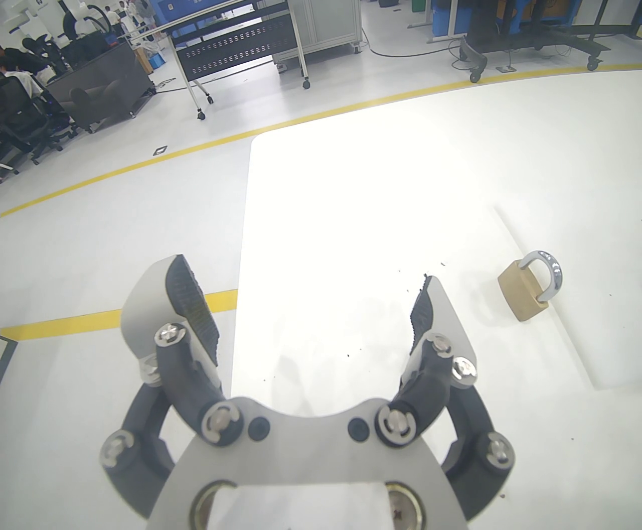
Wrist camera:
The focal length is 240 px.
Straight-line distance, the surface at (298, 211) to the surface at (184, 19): 2.335 m.
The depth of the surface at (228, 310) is 1.027 m.
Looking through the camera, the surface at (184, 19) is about 1.604 m away.
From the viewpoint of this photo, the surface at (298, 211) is 0.329 m away.
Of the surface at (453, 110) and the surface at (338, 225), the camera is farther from the surface at (453, 110).
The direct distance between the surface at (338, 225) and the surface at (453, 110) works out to 0.302 m.
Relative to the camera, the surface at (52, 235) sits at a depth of 1.701 m.
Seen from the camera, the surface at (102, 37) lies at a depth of 2.442 m.
